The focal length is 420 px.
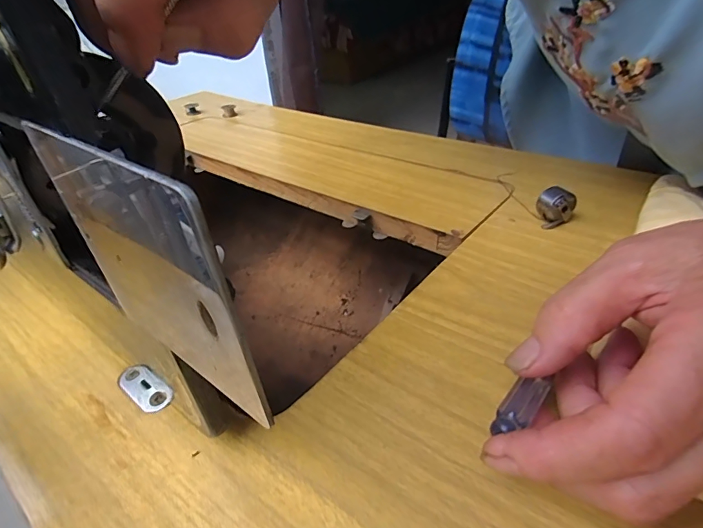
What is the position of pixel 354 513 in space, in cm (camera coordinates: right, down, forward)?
(0.1, 8.6, 14.5)

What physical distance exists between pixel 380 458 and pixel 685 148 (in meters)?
0.226

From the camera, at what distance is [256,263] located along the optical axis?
564 mm

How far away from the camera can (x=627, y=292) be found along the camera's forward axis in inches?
5.80

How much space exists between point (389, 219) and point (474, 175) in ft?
0.334

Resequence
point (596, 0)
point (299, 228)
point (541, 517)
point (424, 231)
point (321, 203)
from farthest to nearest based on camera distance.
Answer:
1. point (299, 228)
2. point (321, 203)
3. point (424, 231)
4. point (596, 0)
5. point (541, 517)

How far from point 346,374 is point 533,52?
0.392 m

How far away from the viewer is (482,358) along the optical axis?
0.200 m

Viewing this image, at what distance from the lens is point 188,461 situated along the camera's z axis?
0.548 feet

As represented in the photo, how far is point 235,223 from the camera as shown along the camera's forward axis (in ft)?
2.012

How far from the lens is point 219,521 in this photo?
148 mm

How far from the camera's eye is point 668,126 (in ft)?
0.735

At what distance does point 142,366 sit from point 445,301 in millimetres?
163

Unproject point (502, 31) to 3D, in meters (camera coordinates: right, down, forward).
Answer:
(0.302, -0.463, 0.840)

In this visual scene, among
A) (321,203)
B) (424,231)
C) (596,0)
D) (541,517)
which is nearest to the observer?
(541,517)

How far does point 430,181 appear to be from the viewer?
14.39 inches

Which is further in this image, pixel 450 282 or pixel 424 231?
pixel 424 231

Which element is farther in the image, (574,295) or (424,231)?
(424,231)

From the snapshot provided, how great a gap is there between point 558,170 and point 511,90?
5.21 inches

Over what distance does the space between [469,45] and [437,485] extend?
0.925 metres

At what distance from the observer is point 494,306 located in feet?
0.751

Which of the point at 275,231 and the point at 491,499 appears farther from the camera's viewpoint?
the point at 275,231

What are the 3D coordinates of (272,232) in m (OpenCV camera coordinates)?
(-0.107, -0.043, 0.567)
